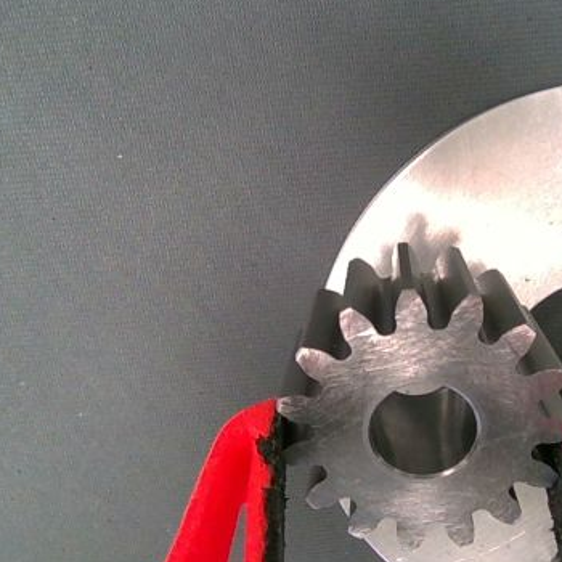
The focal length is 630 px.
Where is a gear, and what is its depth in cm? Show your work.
Pixel: (426, 339)
Endpoints: (297, 352), (543, 442)
Apparent size = √((543 − 297)² + (442 − 352)²) = 262 px
Real size ≈ 3.6 cm
Depth = focal length × real size ÷ apparent size = 630 × 3.6 ÷ 262 = 8.7 cm
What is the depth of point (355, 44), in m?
0.129
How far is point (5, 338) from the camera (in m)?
0.143
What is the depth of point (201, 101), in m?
0.131
